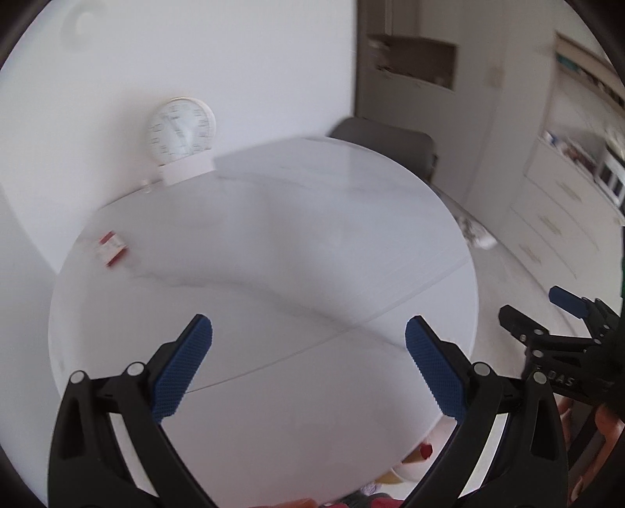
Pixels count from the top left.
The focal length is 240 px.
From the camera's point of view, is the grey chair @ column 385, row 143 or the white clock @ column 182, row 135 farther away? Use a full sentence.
Ranking the white clock @ column 182, row 135 and the grey chair @ column 385, row 143 by depth, the farther comes out as the grey chair.
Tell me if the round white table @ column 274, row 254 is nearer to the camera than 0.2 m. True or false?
False
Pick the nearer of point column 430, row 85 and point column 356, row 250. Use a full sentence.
When point column 430, row 85 and point column 356, row 250 are compared by distance to the camera, the closer is point column 356, row 250.
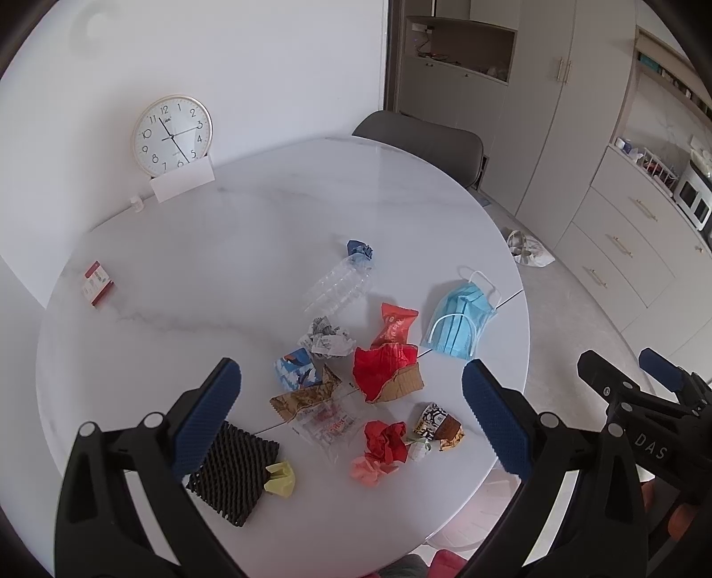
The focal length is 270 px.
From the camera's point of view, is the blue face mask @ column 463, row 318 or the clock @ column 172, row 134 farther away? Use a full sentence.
Ranking the clock @ column 172, row 134 and the blue face mask @ column 463, row 318 by depth, the farther comes out as the clock.
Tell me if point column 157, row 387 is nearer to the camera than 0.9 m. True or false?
True
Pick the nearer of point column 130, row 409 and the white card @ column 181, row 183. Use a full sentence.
When point column 130, row 409 and the white card @ column 181, row 183 are compared by distance to the camera, the closer is point column 130, row 409.
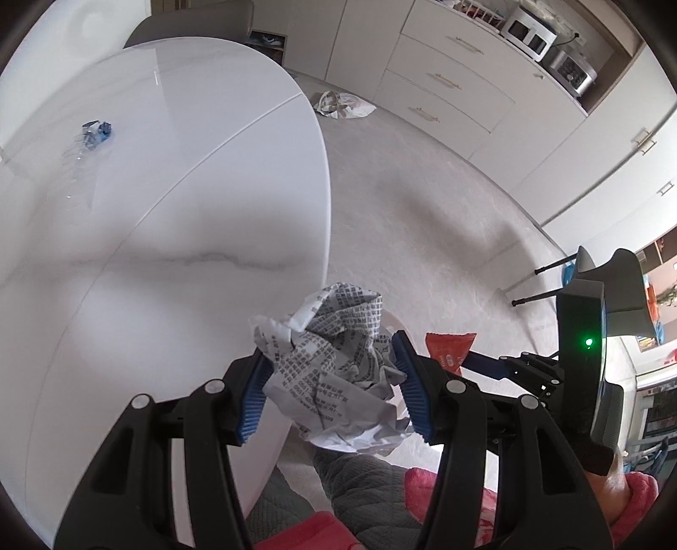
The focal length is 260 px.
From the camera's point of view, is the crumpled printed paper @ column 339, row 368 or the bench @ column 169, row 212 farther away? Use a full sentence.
Ranking the bench @ column 169, row 212 and the crumpled printed paper @ column 339, row 368 by depth, the farther comes out as the bench.
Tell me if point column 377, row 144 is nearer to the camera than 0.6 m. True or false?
False
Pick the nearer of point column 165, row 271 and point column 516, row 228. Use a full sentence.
When point column 165, row 271 and point column 516, row 228 are compared by distance to the camera, the closer is point column 165, row 271.
